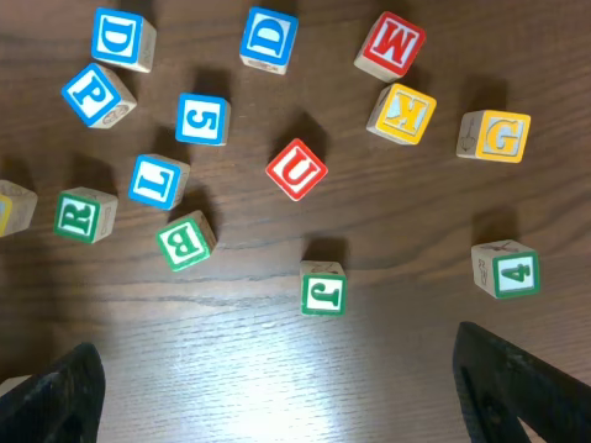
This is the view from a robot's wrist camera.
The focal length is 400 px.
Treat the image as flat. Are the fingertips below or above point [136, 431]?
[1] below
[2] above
2
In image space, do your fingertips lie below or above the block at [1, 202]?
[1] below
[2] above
1
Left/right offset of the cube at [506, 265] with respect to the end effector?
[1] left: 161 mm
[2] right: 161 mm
2
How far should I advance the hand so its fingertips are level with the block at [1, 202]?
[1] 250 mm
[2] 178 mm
2
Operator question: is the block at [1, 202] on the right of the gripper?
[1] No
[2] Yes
1
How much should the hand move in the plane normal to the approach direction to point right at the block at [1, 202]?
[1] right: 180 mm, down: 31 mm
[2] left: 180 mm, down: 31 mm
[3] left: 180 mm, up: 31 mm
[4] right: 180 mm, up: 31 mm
2
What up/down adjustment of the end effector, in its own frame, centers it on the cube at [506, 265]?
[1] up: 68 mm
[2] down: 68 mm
2
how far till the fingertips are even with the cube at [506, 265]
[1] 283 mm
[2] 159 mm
2
